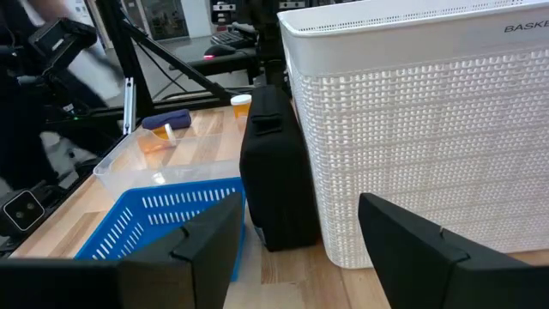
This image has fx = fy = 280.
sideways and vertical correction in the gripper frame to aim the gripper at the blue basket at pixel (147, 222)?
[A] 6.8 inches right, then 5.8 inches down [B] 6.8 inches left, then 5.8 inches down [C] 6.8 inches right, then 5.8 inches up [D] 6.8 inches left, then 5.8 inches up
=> [B]
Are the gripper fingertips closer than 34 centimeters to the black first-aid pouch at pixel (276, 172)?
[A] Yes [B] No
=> [A]
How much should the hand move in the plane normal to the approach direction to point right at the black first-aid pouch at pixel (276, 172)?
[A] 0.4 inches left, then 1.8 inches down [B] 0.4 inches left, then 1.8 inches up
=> [A]
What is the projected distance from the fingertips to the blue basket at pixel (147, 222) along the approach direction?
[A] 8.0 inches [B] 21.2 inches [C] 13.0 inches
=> [A]
